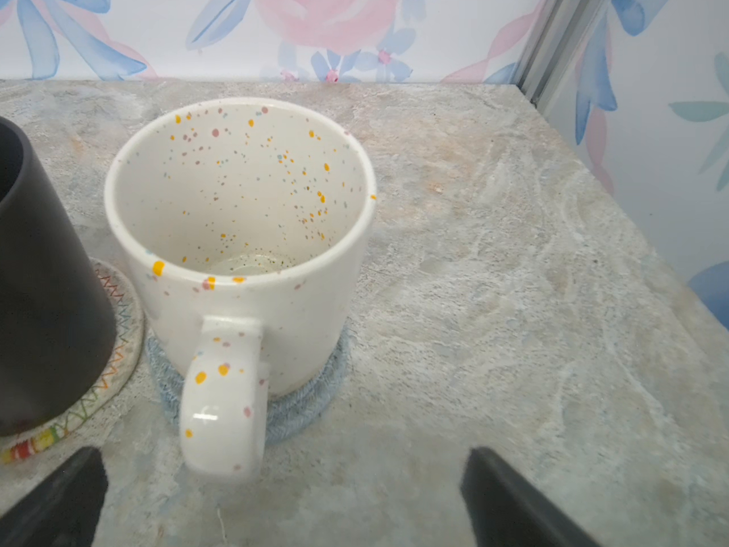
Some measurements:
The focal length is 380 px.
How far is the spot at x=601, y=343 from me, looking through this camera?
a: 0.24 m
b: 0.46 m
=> a
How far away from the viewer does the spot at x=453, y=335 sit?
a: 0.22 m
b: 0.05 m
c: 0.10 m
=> a
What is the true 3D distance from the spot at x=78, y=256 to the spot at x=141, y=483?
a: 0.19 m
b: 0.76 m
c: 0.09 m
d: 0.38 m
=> c
